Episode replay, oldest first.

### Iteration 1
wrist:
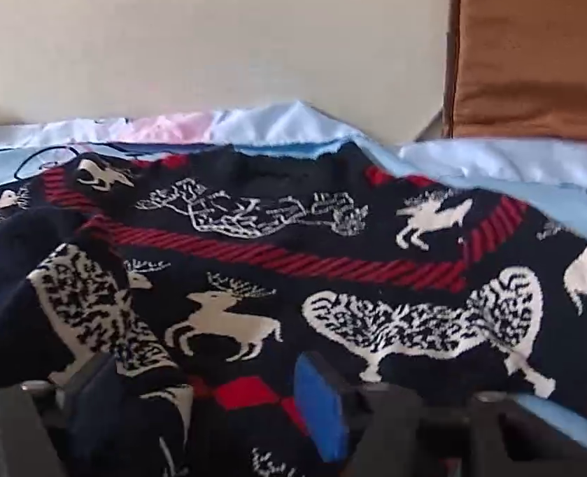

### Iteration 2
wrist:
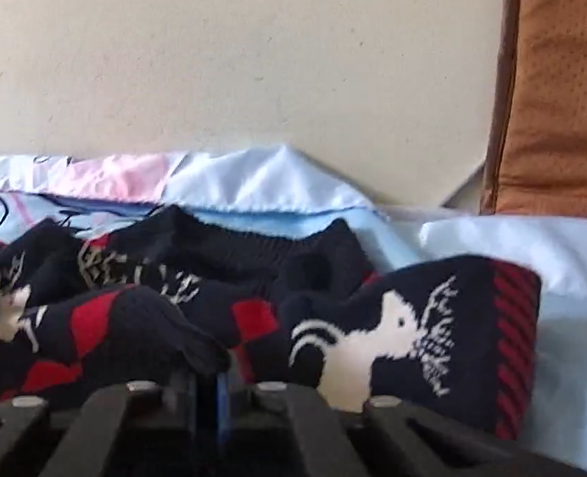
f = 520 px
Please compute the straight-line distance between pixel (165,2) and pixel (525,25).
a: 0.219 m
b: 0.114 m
a
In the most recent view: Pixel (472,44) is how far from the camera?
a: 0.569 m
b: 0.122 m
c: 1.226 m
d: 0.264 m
d
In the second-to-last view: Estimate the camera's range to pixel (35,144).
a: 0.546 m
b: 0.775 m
a
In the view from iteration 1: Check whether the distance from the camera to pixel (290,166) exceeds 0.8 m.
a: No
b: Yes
a
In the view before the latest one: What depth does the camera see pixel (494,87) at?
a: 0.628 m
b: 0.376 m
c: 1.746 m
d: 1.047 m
b
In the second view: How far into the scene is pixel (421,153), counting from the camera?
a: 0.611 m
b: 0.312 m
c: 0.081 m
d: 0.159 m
b
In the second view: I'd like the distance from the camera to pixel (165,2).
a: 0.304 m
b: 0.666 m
a
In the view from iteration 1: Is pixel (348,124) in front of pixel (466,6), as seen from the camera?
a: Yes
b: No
b
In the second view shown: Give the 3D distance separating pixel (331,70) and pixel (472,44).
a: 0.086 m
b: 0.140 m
a
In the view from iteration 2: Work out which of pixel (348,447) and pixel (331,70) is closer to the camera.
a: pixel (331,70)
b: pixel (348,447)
b
